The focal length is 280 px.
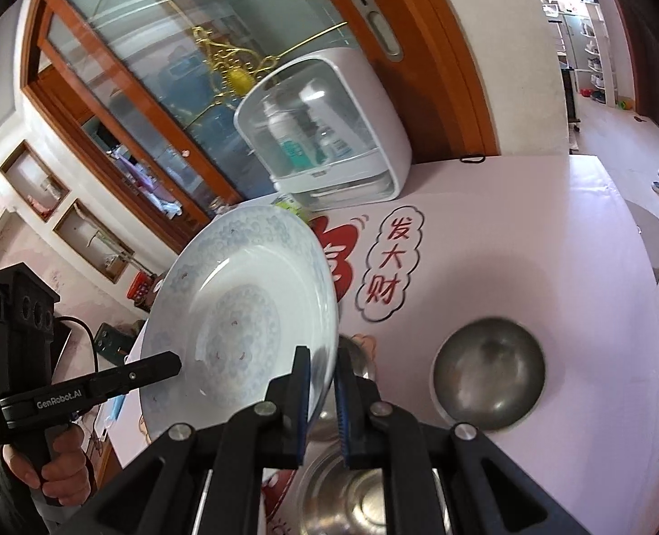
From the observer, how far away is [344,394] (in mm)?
83

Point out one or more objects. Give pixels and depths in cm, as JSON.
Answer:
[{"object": "steel bowl", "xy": [489, 374], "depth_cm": 20.7}]

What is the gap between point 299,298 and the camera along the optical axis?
0.462 feet

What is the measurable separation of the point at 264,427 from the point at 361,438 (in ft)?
0.090

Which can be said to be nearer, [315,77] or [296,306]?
[296,306]

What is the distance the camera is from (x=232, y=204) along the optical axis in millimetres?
918

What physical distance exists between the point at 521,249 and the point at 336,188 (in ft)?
1.133

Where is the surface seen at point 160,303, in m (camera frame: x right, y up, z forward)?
(-0.133, -0.027, 0.188)

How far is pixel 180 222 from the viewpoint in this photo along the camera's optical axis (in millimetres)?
1470

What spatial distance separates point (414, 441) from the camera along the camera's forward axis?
6.0cm

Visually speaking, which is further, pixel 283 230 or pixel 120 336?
pixel 120 336

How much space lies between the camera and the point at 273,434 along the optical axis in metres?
0.066

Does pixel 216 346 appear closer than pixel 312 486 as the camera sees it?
Yes

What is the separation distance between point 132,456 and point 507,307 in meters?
0.742

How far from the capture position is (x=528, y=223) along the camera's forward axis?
1.015 ft

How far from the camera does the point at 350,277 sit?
0.417 meters

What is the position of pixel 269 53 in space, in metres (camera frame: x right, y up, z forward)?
(-0.122, 0.466, 0.457)

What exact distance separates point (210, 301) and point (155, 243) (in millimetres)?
1842
